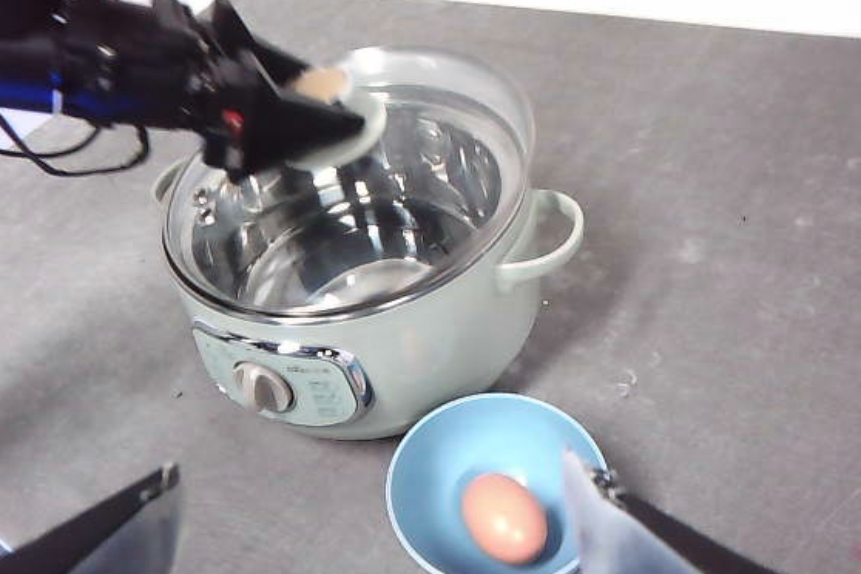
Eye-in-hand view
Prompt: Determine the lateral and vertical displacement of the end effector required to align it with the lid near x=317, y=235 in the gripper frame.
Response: 4.7 cm to the left and 4.0 cm down

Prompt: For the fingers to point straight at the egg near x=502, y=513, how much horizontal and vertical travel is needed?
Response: 6.8 cm to the right and 15.1 cm down

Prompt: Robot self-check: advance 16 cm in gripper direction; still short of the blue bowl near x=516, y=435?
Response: yes

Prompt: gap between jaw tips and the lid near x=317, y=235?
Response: 42.1 cm

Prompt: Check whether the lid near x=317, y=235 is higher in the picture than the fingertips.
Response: yes

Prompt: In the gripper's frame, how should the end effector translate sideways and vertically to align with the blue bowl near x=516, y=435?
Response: 8.3 cm to the right and 12.8 cm down

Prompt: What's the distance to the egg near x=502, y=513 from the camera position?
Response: 38.3 cm

